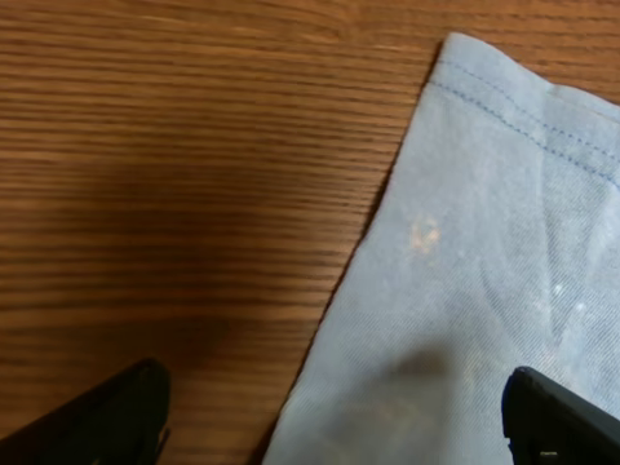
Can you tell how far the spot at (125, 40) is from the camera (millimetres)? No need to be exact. 126 mm.
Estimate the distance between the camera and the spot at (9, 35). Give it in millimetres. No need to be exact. 126 mm.
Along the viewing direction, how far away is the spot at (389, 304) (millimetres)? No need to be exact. 121 mm.
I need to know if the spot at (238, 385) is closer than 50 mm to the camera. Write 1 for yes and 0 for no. 0
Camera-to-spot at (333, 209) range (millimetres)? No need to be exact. 123 mm.
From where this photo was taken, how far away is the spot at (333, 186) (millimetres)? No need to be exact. 124 mm.
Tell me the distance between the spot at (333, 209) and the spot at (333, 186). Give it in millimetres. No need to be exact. 7 mm.
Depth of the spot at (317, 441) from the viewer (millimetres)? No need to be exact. 118 mm.
